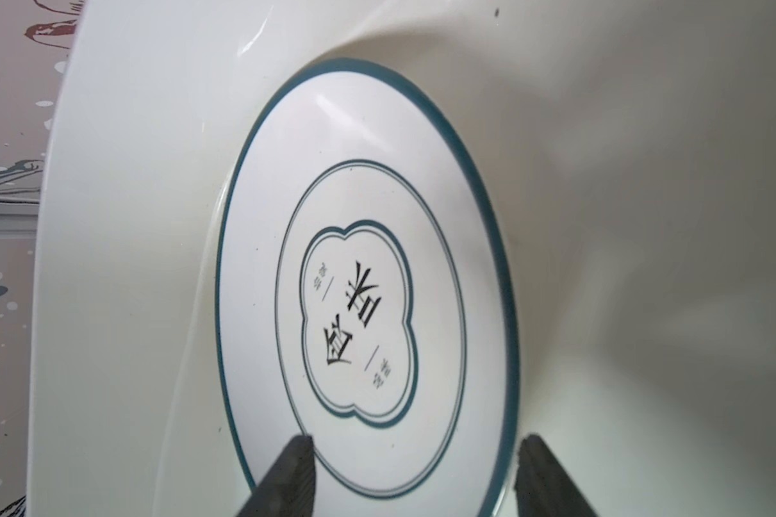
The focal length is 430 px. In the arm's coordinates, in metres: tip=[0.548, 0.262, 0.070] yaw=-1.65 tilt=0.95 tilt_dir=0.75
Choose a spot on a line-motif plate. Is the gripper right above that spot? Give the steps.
Line-motif plate: pixel (368, 330)
Where the gripper would land: (504, 415)
Offset right in the picture: about -0.057 m
Offset up in the picture: about 0.017 m
Picture right, in the arm's axes = (cos(yaw), sin(yaw)) = (cos(-1.65), sin(-1.65)) = (-0.079, -0.997)
Picture up, in the arm's axes = (-sin(yaw), cos(yaw)) = (0.997, -0.079)
Move = offset right * picture right + offset up * picture up = -0.057 * (-0.079, -0.997) + 0.017 * (0.997, -0.079) = (0.021, 0.055) m
Target = tip + move = (0.548, 0.262) + (0.021, 0.055) = (0.569, 0.317) m
Length of the move = sqrt(0.021^2 + 0.055^2) = 0.059 m
Lined up (within 0.02 m)? 0.059 >= 0.02, so no
